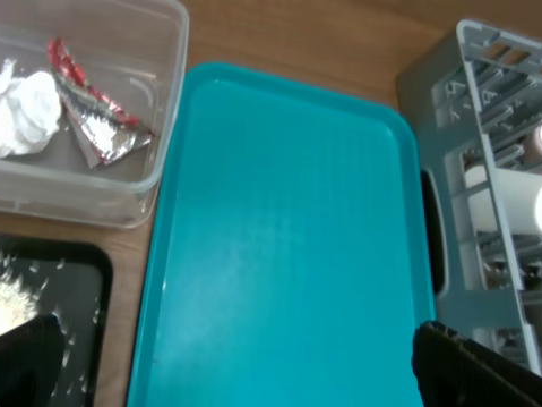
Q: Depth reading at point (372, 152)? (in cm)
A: approximately 47.1 centimetres
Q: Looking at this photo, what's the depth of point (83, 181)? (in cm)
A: approximately 23.9 centimetres
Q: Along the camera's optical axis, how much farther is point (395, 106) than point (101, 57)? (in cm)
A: approximately 14.6 centimetres
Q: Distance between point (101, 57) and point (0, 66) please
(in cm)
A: approximately 9.6 centimetres
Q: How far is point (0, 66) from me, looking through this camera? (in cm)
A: approximately 34.1 centimetres
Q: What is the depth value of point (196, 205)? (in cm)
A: approximately 36.6 centimetres
